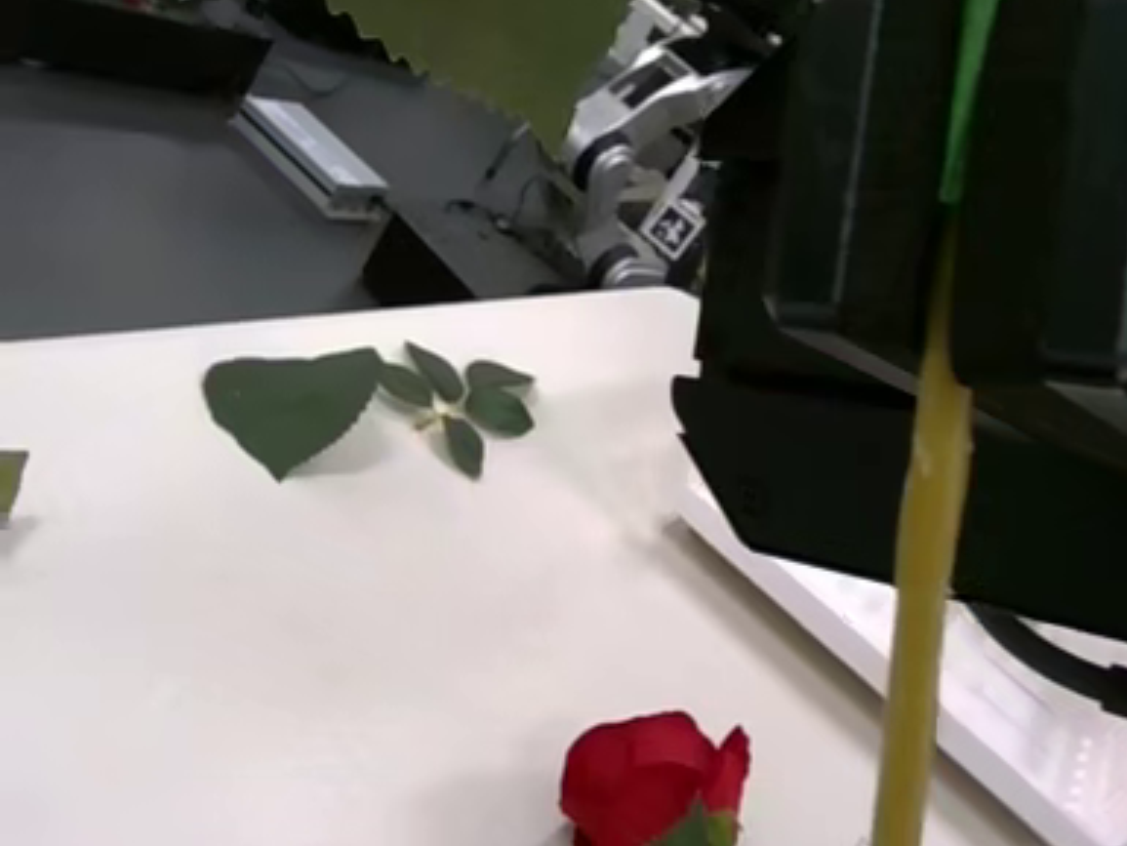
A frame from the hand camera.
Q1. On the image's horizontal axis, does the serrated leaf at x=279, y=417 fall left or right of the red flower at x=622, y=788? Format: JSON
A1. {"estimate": "left"}

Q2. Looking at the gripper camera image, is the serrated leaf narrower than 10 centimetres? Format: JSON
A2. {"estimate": true}

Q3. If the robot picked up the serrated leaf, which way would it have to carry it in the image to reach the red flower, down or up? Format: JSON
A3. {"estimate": "down"}

